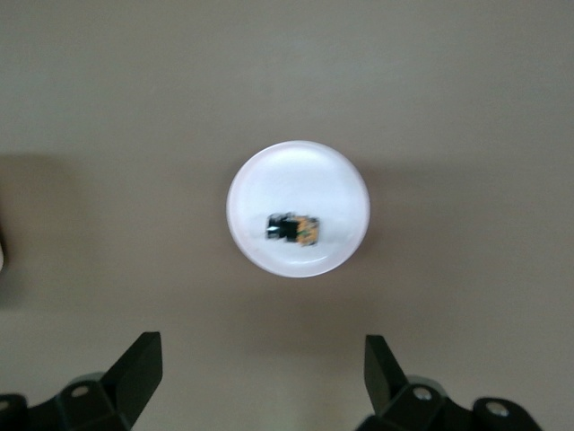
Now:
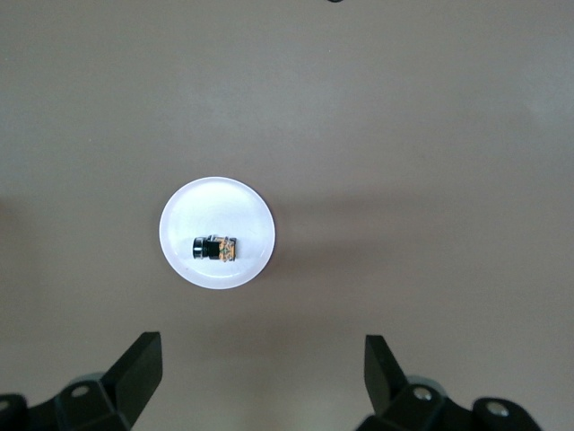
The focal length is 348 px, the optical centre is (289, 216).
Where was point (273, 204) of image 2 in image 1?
[368, 179]
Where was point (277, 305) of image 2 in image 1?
[359, 301]
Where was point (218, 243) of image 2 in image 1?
[297, 224]
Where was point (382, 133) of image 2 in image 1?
[524, 93]
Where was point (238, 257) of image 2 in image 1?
[319, 241]
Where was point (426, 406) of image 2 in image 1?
on the gripper
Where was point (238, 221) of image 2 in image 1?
[322, 197]
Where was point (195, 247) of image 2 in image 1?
[269, 226]
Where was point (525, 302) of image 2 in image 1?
out of view
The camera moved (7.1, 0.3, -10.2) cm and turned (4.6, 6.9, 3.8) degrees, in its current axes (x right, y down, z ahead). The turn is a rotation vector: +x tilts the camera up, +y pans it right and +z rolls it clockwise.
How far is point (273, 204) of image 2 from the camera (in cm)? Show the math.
In image 1: (368, 179)
Lens distortion: small
Corrected for the turn = (368, 179) rotated by (-4.6, -6.9, -3.8) degrees = (323, 204)
Parallax in x = 323 − 273 = 50 px
Pixels from centre = 323 − 289 = 34 px
Depth = (focal length × move right − pixels from centre × move ahead) ÷ parallax = (348 × 7.1 − 34 × (-10.2)) ÷ 50 = (2470.8 − (-346.8)) ÷ 50 = 2817.6 ÷ 50 = 56.4 cm
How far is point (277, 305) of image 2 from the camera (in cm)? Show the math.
In image 1: (359, 301)
Lens distortion: small
Corrected for the turn = (359, 301) rotated by (-4.6, -6.9, -3.8) degrees = (324, 326)
Parallax in x = 324 − 277 = 47 px
Pixels from centre = 324 − 289 = 35 px
Depth = (focal length × move right − pixels from centre × move ahead) ÷ parallax = (348 × 7.1 − 35 × (-10.2)) ÷ 47 = (2470.8 − (-357)) ÷ 47 = 2827.8 ÷ 47 = 60.2 cm
